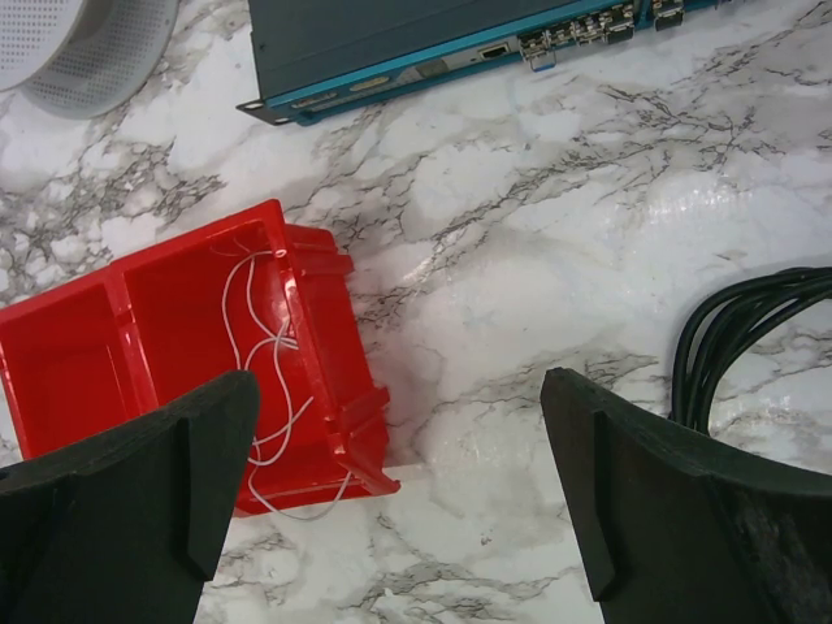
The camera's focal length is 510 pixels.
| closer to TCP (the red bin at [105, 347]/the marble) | The marble. |
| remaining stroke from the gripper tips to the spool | 33.3 cm. |
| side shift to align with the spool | 26.0 cm left. |
